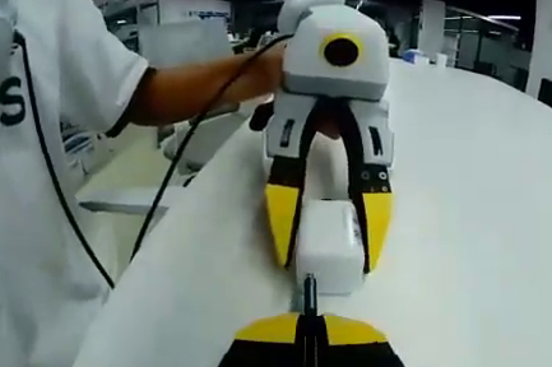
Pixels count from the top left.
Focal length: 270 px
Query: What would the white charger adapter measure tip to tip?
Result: My estimate is 0.058 meters.
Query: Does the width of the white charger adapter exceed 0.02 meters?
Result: yes
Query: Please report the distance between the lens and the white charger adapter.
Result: The camera is 0.147 meters from the white charger adapter.
